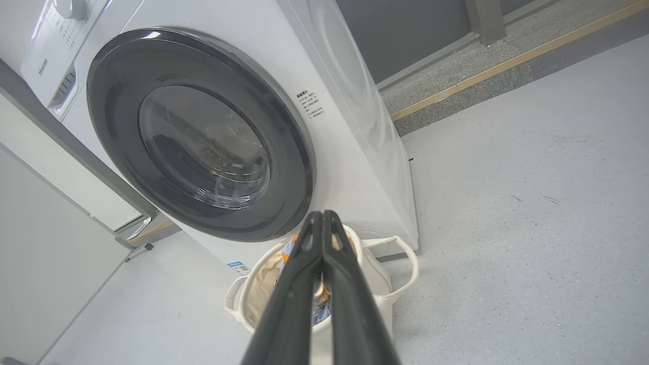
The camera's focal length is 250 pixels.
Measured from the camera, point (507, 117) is 0.84 m away.
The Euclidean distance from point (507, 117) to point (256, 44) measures 0.88 m.
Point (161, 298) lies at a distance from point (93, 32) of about 1.29 m.
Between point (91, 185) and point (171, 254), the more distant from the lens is point (91, 185).
